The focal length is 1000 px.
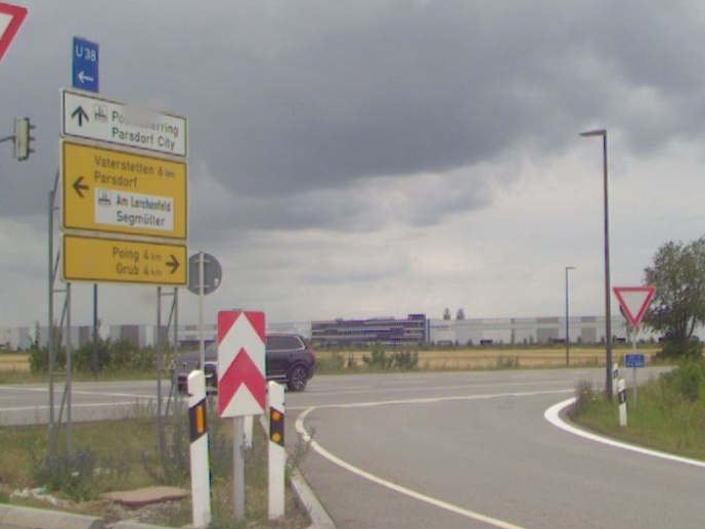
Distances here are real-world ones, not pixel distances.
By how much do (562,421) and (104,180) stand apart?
12942 mm

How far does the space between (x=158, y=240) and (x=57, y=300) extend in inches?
133

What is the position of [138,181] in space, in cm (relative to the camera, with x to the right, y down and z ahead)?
(-280, -104, 1340)

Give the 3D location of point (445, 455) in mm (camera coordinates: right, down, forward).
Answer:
(1281, 2535, 13658)

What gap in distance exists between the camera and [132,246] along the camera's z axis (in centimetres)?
1324

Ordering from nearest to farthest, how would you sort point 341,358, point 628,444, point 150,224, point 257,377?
point 257,377 < point 150,224 < point 628,444 < point 341,358

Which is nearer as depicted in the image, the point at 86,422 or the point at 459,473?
the point at 459,473

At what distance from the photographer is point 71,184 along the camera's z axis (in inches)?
494

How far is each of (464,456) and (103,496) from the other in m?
6.56

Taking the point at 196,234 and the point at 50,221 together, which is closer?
the point at 50,221

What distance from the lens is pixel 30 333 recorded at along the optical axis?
42.7 meters

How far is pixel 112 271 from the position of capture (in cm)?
1296

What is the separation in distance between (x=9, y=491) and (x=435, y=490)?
13.0 feet

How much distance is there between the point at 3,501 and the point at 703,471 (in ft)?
29.7

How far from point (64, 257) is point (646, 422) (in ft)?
42.6

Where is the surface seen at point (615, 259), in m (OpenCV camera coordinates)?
(6.80, -0.13, 25.75)

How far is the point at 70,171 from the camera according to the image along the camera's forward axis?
12.6m

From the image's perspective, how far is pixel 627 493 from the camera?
10063 millimetres

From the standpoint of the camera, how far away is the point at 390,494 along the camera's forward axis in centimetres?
935

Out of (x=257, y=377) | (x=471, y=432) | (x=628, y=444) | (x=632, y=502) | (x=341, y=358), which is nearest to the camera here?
(x=257, y=377)

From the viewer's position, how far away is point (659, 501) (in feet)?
31.3

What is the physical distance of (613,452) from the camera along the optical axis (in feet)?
50.5

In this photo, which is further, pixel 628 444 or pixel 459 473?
pixel 628 444
